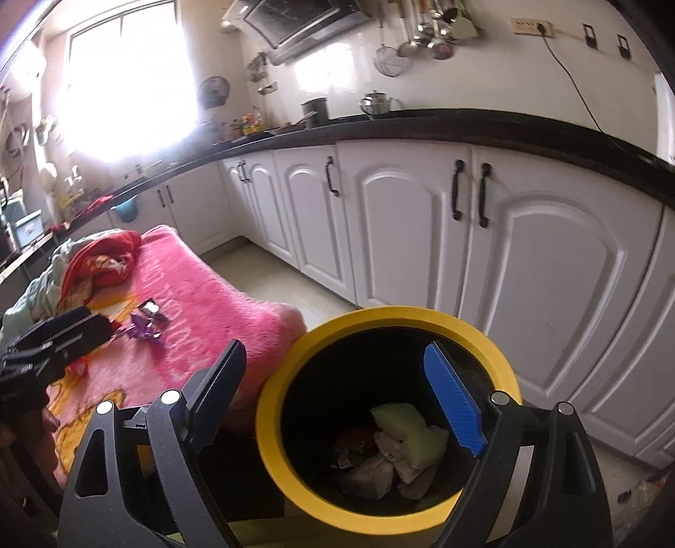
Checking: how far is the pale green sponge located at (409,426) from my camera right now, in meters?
approx. 0.34 meters

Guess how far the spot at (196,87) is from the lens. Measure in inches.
approx. 60 inches

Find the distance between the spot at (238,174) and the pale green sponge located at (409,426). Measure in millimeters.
approx. 1457 millimeters

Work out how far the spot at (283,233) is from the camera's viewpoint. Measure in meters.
approx. 1.23 meters

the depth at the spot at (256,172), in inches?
approx. 45 inches

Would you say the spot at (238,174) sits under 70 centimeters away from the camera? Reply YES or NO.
NO

